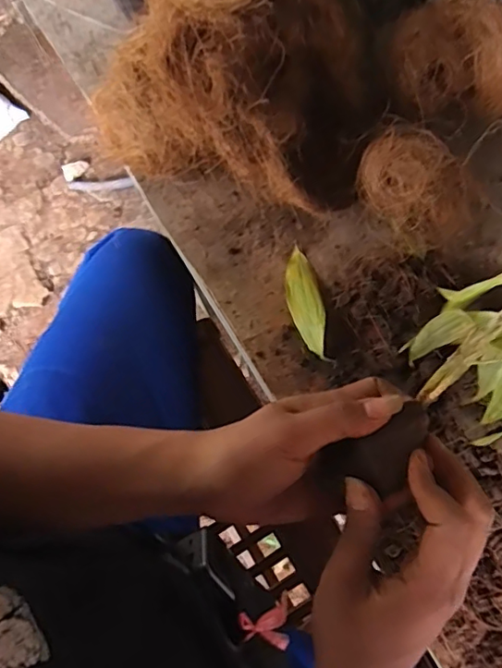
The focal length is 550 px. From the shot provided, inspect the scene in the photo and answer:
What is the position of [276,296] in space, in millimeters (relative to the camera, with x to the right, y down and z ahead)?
(26, -35, 518)

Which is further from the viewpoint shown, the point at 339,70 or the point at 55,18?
the point at 55,18

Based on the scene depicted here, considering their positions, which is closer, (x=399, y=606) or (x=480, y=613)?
(x=399, y=606)

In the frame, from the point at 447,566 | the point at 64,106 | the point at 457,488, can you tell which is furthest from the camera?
the point at 64,106

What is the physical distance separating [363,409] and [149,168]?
0.338 metres

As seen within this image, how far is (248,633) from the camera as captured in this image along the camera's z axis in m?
0.436

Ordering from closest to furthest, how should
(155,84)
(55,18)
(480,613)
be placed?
(480,613), (155,84), (55,18)

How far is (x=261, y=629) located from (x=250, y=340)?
0.809ft

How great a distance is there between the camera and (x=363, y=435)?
0.971 feet

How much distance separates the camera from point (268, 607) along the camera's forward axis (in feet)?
1.538

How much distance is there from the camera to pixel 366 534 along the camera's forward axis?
28.9 centimetres

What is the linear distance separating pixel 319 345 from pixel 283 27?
10.08 inches

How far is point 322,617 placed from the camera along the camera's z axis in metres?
0.298

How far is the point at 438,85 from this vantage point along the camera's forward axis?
18.98 inches

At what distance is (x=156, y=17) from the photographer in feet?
1.483

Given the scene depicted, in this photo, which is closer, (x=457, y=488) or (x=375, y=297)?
(x=457, y=488)

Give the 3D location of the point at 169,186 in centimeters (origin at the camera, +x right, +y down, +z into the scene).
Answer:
(-7.6, -14.3, 55.3)

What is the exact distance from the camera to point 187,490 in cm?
31.5

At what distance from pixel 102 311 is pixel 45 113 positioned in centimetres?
91.9

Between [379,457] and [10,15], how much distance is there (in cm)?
154.9

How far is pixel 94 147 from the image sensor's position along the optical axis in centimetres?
128.6

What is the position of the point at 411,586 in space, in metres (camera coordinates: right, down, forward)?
(0.084, 0.132, 0.273)

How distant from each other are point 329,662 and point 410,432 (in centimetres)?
13.4
